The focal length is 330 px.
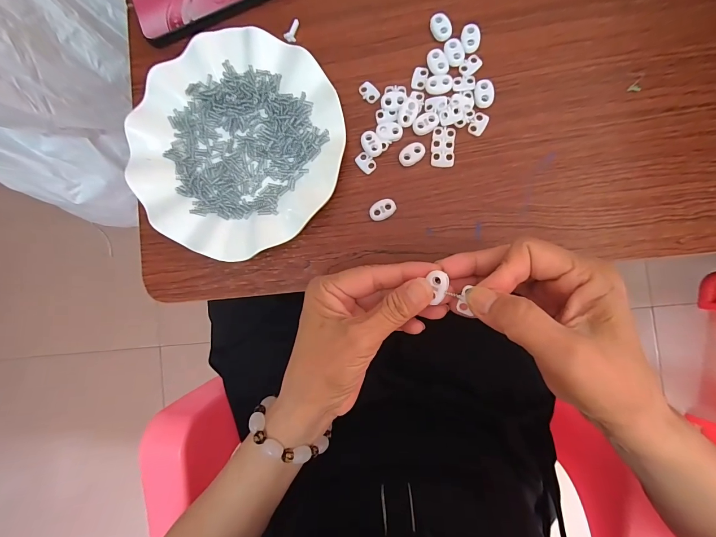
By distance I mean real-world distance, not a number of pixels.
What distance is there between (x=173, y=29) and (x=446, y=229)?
30.7 cm

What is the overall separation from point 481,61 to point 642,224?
183mm

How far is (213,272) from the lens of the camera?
0.963 ft

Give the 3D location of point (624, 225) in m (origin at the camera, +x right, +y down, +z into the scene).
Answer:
(0.210, -0.034, 0.257)

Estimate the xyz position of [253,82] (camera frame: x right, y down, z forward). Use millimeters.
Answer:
(-91, -162, 283)

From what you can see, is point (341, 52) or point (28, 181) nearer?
point (341, 52)

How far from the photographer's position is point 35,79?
1.433 ft

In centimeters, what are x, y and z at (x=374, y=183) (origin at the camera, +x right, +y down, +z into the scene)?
(1.4, -7.3, 28.2)

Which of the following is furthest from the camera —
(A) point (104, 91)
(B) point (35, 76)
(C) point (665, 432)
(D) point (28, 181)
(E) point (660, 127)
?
(D) point (28, 181)

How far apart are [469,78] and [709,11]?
0.190 meters

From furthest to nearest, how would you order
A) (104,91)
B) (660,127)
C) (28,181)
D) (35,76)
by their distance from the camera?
1. (28,181)
2. (104,91)
3. (35,76)
4. (660,127)

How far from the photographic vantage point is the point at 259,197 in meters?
0.286

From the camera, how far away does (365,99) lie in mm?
284

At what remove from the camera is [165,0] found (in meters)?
0.299

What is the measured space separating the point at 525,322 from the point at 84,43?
0.673 meters

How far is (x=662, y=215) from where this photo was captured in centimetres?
25.2

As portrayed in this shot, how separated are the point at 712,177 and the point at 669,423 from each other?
199mm

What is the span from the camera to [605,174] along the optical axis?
10.25 inches

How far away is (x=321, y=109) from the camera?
26.9 centimetres

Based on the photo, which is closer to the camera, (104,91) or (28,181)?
(104,91)

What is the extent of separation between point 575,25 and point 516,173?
132 mm

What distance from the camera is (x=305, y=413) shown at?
0.667 feet
